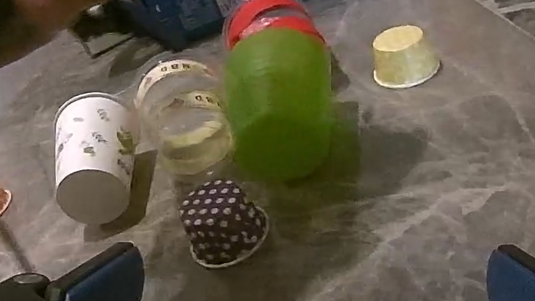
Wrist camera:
Pulling a string tight with the yellow paper cup at (405,57) as the anchor and the dark dotted cup at (223,222) as the far end, which way does it stretch in the image, left or right?
=> Left.
If the white printed paper cup at (92,155) should be pushed toward the dark dotted cup at (223,222), do the fingers go on its right or left side in the camera image?
=> Left.
Which half of the photo, left or right, would you crop off to keep the yellow paper cup at (405,57)?
=> Left.
After the wrist spins the camera half a turn around its viewing axis, where would the white printed paper cup at (92,155) be relative to the green cup at (280,108): right or left?
=> Right.
If objects were handed over in order from the top of the image to the bottom, which of the yellow paper cup at (405,57) or the white printed paper cup at (92,155) would be handed over last?
=> The white printed paper cup.
